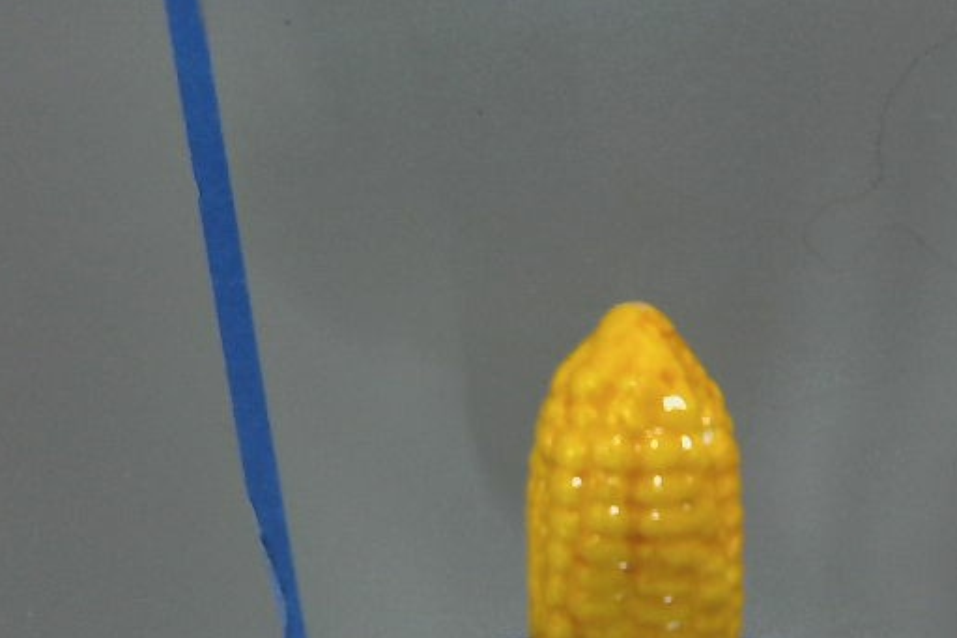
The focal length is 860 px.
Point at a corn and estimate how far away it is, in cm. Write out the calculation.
Location: (632, 485)
Opposite edges: (528, 487), (739, 487)
Span in pixels = 739 − 528 = 211 px
Actual span ≈ 3.5 cm
Distance = focal length × actual span ÷ span in pixels = 860 × 3.5 ÷ 211 = 14.3 cm
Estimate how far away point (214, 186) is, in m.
0.232
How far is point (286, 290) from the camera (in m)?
0.234
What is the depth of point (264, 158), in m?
0.230
